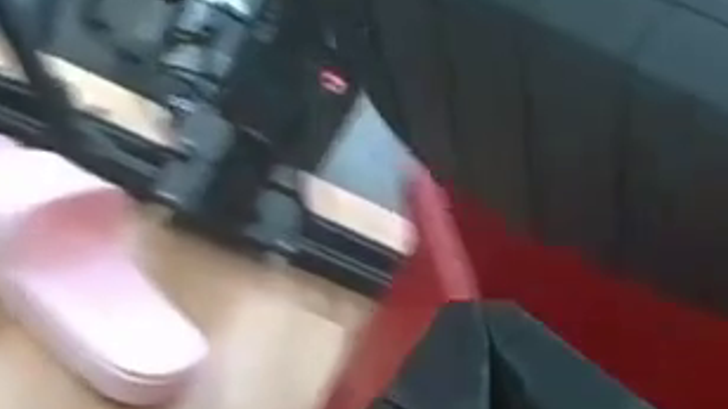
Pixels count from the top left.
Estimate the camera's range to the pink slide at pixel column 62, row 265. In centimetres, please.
50.7 cm
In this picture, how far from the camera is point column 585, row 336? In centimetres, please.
54.6 cm
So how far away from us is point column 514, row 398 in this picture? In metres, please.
0.079 m
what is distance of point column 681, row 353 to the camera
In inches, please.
21.9 in
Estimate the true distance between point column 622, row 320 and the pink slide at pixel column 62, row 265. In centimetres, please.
38.6 cm
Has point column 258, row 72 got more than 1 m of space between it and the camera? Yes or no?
No
